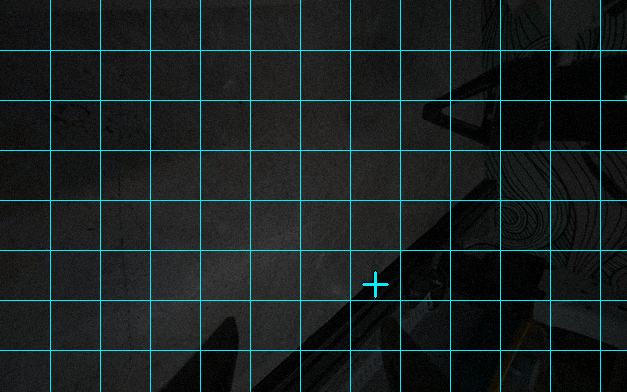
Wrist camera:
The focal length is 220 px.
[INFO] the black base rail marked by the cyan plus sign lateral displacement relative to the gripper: 112 millimetres right
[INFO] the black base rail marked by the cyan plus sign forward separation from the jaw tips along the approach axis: 200 millimetres
